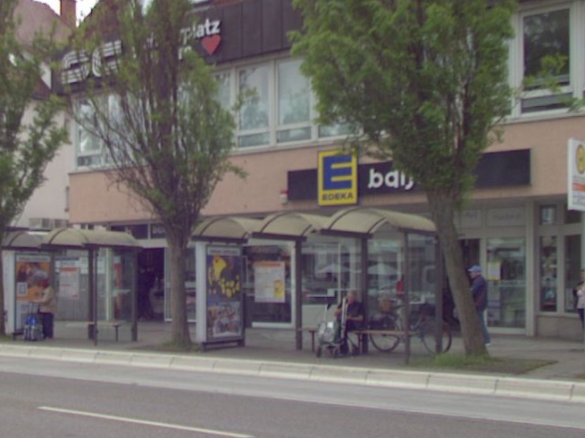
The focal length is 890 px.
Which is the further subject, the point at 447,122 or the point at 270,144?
the point at 270,144

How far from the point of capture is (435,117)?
48.1 ft

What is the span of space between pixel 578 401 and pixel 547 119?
887 cm

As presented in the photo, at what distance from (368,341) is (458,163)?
4129 millimetres

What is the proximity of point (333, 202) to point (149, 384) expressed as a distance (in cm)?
1032

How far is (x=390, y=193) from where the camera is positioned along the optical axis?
851 inches

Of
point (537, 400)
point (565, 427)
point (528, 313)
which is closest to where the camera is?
point (565, 427)

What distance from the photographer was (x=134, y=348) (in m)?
19.9

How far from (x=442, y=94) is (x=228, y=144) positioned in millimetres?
5992

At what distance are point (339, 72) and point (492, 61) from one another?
242cm

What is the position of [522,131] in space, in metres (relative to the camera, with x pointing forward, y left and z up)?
(20.20, -4.76, 1.78)

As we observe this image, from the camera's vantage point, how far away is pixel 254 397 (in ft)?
37.5

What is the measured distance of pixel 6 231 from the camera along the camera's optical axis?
22471 mm

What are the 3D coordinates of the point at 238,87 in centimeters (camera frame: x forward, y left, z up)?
(2453, 155, 346)

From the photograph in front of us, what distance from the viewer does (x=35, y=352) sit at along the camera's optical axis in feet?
60.3

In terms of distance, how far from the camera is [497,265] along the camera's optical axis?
73.6 ft

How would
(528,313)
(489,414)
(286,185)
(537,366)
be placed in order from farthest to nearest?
(286,185) → (528,313) → (537,366) → (489,414)

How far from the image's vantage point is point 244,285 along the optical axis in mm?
19282

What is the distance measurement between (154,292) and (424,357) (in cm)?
1362

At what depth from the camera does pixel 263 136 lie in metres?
24.2

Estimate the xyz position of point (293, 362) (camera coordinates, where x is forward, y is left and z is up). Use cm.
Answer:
(1627, 2, -254)

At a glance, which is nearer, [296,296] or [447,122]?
[447,122]

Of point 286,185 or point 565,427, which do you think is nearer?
point 565,427
